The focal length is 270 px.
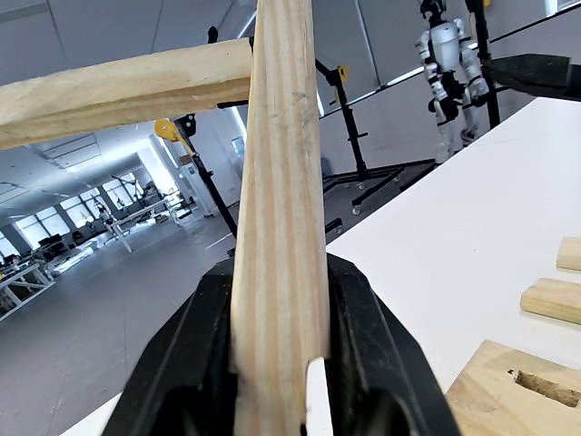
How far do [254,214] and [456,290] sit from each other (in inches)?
13.66

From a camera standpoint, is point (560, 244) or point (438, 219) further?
point (438, 219)

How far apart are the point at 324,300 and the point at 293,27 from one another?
97 millimetres

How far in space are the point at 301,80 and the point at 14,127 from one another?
12.6 centimetres

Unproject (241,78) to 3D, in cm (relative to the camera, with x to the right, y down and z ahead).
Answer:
(-2.0, -6.7, 11.6)

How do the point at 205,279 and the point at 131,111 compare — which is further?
the point at 131,111

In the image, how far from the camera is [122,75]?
117 millimetres

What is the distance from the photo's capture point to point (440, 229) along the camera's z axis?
475 mm

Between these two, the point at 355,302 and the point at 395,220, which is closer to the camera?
the point at 355,302

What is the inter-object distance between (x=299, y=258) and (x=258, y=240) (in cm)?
1.2

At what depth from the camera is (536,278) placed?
1.007 ft

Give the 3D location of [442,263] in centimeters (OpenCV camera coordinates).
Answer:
(21.7, 3.6, 39.4)

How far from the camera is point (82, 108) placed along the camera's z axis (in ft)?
0.381

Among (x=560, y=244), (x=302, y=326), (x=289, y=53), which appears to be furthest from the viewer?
(x=560, y=244)

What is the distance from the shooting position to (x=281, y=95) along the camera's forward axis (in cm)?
9.1

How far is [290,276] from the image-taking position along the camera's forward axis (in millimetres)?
67

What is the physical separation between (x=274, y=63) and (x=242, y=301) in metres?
0.081

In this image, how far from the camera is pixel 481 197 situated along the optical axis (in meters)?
0.514

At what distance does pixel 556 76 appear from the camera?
0.563 ft

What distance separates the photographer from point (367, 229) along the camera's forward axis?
590 mm

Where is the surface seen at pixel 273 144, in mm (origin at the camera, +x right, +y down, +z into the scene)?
(-5, -29, 85)

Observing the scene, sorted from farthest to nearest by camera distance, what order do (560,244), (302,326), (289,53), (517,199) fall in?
1. (517,199)
2. (560,244)
3. (289,53)
4. (302,326)

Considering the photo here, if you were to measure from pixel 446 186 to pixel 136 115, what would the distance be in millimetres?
651
